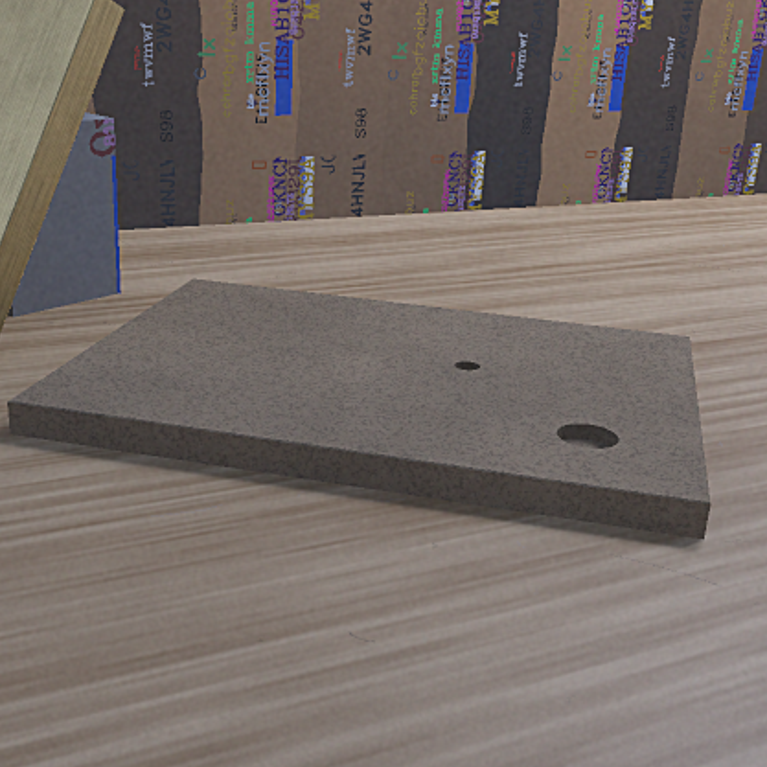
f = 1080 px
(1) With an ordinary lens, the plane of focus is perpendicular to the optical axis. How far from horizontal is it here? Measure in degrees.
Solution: 69°
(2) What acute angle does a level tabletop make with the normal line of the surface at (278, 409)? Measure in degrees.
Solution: 90°
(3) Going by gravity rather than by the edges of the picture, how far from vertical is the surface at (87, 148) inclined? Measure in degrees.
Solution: 0°
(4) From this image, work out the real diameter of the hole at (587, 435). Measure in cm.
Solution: 2.0 cm
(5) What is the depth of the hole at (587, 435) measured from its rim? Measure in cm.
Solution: 0.5 cm
